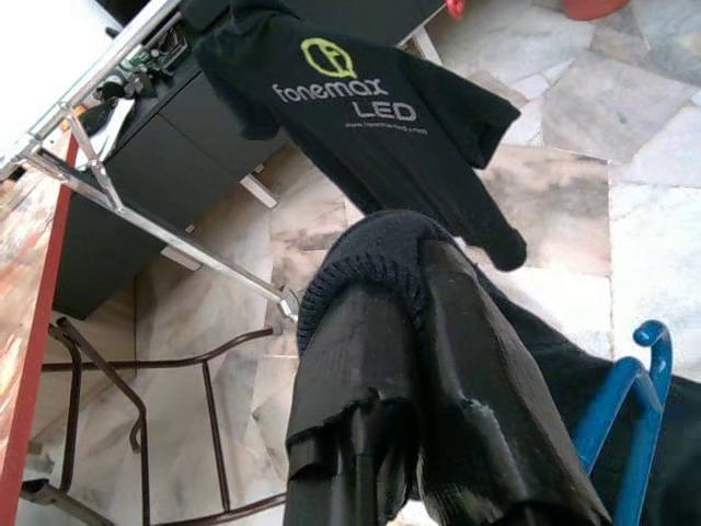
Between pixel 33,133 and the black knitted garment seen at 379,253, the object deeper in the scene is pixel 33,133.
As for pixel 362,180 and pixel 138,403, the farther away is pixel 138,403.
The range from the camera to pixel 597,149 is 1037 mm.
